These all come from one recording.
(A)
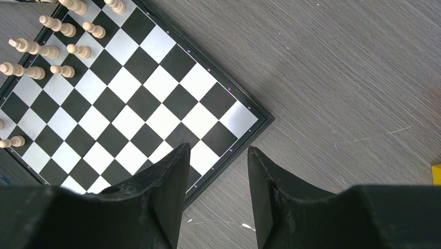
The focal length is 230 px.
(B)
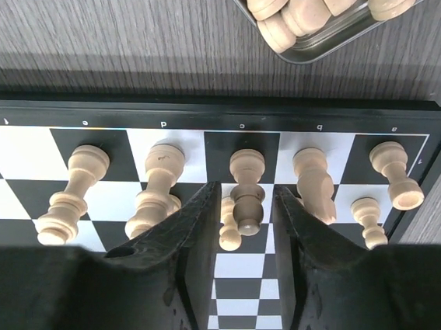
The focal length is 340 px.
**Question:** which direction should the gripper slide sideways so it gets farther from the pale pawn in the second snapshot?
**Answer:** left

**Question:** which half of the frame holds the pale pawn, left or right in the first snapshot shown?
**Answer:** left

